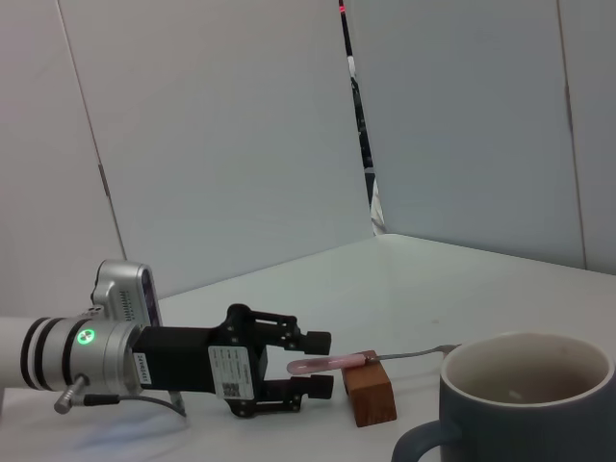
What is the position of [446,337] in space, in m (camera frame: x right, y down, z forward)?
(0.126, 0.100, 0.558)

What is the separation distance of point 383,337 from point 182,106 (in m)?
0.503

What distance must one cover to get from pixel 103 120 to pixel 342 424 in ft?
2.005

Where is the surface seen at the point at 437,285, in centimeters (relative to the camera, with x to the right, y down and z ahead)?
(15.1, 6.5, 71.6)

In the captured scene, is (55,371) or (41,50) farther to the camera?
(41,50)

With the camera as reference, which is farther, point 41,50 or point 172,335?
point 41,50

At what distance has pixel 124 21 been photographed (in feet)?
2.779

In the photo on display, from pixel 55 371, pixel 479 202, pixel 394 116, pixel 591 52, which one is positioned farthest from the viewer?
pixel 394 116

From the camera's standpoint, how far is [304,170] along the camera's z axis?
3.203 ft

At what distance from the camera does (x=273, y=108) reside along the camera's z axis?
0.942 meters

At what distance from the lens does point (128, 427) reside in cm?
49.8

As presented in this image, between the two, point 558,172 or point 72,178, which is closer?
point 558,172

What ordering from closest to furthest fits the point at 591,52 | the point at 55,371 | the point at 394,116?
the point at 55,371, the point at 591,52, the point at 394,116

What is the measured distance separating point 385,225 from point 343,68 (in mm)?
286

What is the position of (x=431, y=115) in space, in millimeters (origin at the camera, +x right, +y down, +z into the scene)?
(169, -170, 846)

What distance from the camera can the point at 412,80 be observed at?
0.869 m

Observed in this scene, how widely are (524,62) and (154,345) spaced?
0.503 meters

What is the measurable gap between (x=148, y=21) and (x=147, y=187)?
241 millimetres

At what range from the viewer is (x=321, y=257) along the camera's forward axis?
38.00 inches

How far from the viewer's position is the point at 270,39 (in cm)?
92.7

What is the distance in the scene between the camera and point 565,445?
0.197 meters

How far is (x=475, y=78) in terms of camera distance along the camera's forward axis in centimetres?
74.3

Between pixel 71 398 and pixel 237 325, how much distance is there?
13.7cm
